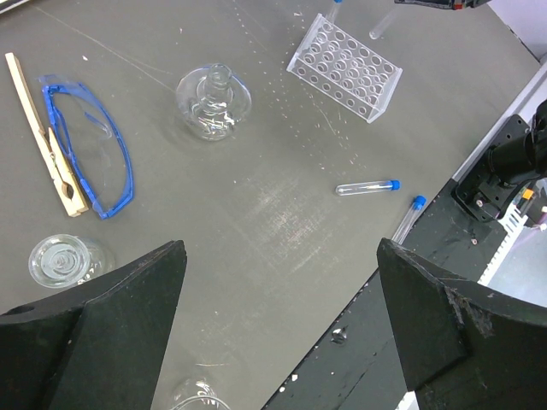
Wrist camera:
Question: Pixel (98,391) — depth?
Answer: 0.081 metres

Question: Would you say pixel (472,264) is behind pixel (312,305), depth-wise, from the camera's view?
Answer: yes

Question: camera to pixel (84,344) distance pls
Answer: 0.075 metres

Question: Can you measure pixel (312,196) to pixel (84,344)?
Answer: 0.341 metres

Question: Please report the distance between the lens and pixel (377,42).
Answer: 0.482 metres

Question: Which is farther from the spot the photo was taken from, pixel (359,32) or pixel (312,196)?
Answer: pixel (359,32)

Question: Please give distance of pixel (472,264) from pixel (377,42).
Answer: 0.339 metres

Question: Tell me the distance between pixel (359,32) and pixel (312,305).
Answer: 0.385 metres

